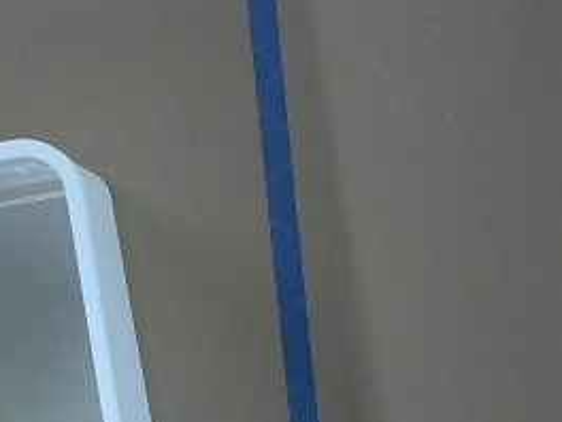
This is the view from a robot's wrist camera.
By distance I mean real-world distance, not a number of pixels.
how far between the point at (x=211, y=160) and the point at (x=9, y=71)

76 millimetres

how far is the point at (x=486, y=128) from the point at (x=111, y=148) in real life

128 millimetres

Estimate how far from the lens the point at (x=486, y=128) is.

339 millimetres

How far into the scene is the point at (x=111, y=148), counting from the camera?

335 millimetres

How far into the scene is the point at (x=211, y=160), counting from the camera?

337 millimetres

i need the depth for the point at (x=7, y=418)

339 millimetres

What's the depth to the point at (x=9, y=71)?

332 millimetres

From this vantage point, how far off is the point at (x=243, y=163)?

338 millimetres

